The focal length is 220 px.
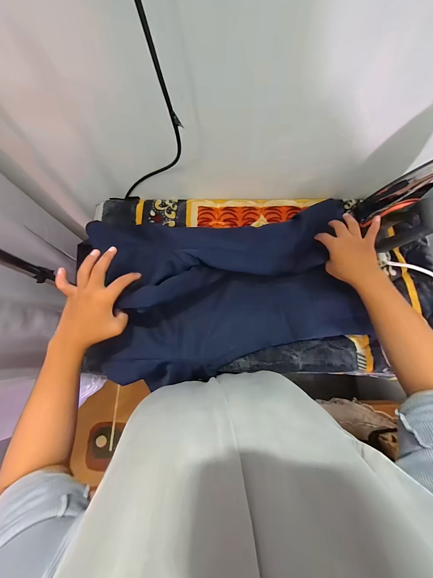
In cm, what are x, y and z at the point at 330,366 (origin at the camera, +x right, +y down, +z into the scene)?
(21.5, 14.6, 41.5)

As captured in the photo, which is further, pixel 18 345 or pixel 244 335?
pixel 18 345

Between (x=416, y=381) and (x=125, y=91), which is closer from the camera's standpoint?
(x=416, y=381)

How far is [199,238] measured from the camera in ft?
1.680

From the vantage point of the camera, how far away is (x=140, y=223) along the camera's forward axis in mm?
530

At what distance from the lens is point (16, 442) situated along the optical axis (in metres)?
0.287

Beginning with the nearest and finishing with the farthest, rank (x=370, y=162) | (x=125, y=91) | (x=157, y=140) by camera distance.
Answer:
(x=125, y=91)
(x=157, y=140)
(x=370, y=162)

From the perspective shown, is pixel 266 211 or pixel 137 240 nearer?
pixel 137 240

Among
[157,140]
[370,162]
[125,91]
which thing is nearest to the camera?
[125,91]

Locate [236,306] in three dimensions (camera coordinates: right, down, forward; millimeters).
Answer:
(40, 35, 436)

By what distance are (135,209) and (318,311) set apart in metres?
0.474

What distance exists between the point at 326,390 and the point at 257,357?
1.100 metres

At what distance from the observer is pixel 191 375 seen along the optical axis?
1.331ft

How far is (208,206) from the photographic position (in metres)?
0.541

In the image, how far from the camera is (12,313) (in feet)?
1.330

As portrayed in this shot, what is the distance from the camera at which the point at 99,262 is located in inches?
13.28

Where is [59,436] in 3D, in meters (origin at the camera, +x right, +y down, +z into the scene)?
(-0.226, 0.212, 0.315)

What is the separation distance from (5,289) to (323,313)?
623 millimetres

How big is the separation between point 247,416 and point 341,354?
0.916 ft

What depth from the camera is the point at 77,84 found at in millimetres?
329

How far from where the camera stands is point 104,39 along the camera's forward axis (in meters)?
0.309

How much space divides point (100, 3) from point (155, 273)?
367mm

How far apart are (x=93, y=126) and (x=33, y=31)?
11.3 centimetres
